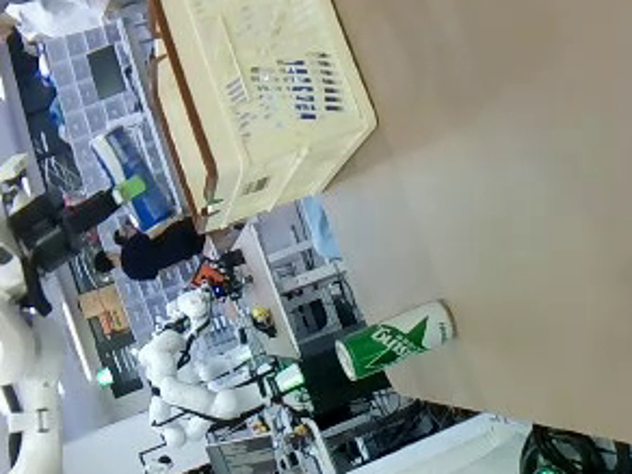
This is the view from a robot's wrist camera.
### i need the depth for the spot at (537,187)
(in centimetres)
Roughly 58.2 cm.

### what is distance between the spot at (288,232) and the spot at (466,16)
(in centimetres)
Roughly 292.4 cm.

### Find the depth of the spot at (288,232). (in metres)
Roughly 3.515 m.

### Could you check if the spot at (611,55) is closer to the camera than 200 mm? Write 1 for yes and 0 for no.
0

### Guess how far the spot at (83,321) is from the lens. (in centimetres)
Roughly 471.9 cm.

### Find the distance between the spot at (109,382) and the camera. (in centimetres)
Roughly 466.1 cm.

